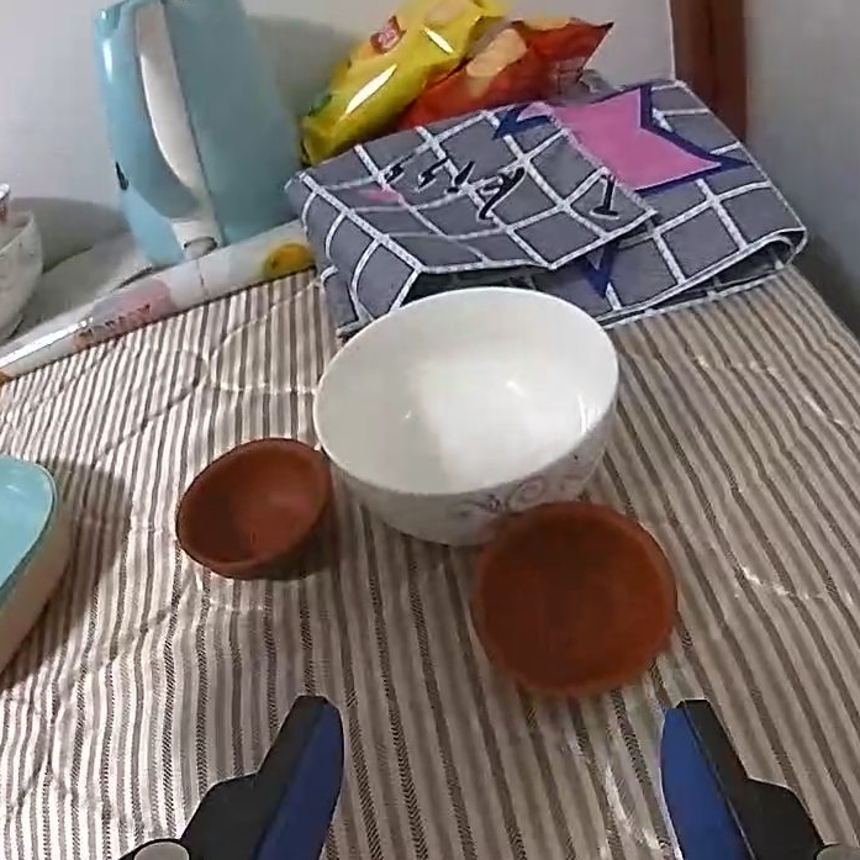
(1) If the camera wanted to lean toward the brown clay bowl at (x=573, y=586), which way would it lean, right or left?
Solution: right
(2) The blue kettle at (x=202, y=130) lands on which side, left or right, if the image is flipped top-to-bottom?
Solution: left
